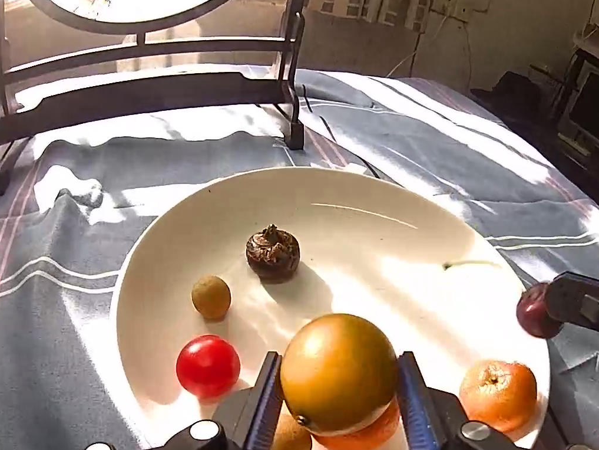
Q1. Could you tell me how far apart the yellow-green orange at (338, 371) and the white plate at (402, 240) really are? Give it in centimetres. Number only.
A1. 19

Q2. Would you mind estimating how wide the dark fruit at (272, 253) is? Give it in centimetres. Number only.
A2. 3

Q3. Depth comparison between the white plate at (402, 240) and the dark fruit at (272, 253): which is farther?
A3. white plate

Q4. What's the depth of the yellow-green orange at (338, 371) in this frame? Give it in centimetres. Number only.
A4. 10

